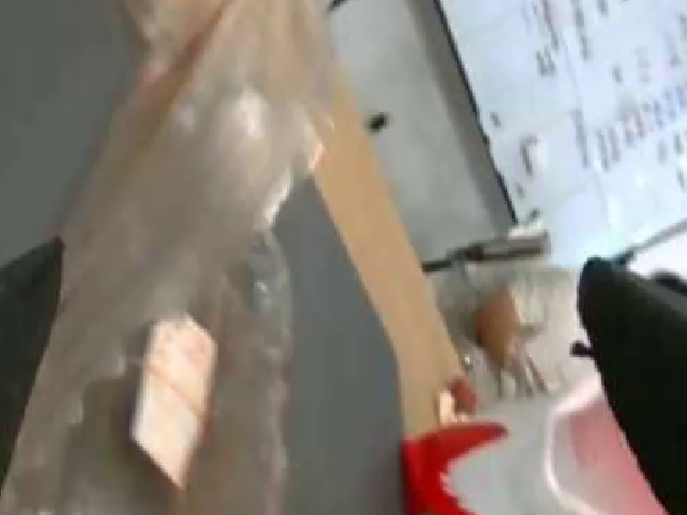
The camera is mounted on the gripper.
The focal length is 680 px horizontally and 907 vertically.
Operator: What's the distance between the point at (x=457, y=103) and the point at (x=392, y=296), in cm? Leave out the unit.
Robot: 288.7
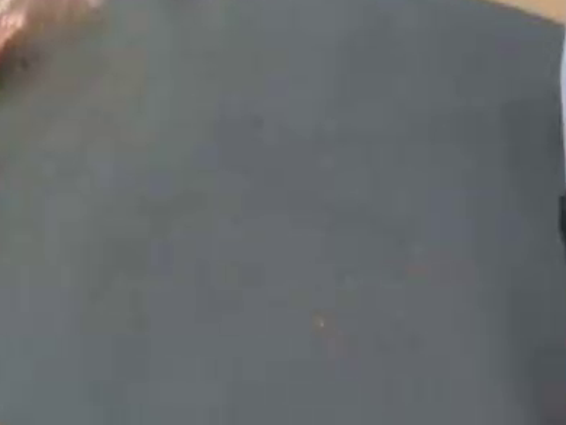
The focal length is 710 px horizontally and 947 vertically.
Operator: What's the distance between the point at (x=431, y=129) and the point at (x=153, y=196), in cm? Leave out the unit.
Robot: 15.6
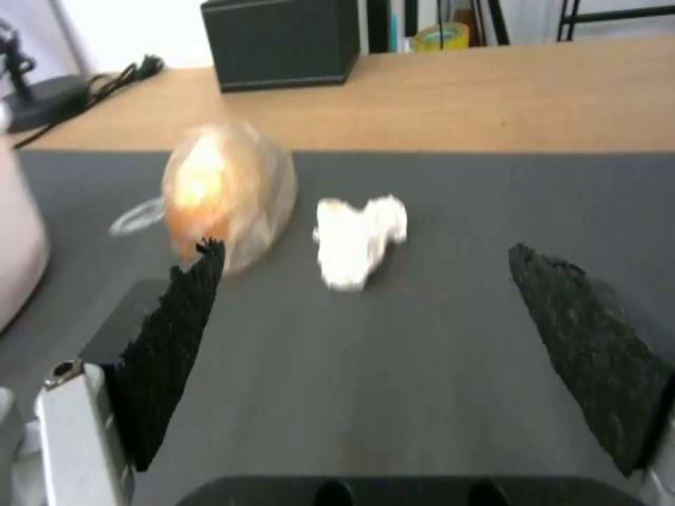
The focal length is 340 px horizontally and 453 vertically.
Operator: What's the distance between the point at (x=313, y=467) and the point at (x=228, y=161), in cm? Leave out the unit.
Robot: 16.5
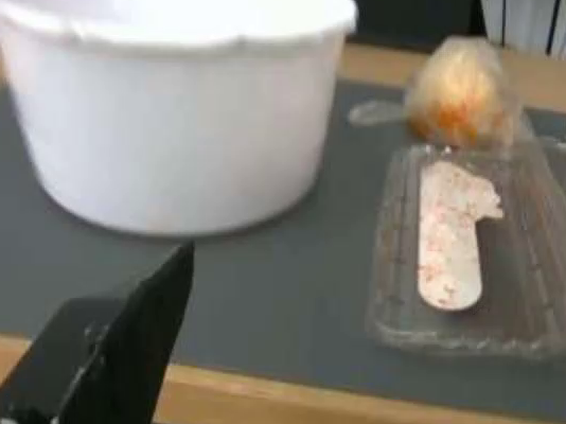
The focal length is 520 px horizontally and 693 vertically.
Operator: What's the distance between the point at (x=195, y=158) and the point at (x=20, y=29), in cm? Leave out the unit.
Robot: 8.9
